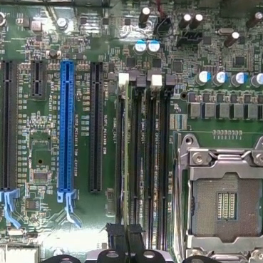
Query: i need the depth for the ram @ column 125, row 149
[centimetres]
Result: 19.9 centimetres
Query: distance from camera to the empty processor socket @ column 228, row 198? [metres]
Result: 0.207 metres
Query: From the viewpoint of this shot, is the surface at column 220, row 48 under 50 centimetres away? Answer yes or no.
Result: yes
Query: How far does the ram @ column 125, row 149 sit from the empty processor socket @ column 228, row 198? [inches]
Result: 3.3 inches
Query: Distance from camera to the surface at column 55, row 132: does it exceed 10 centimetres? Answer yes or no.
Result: yes
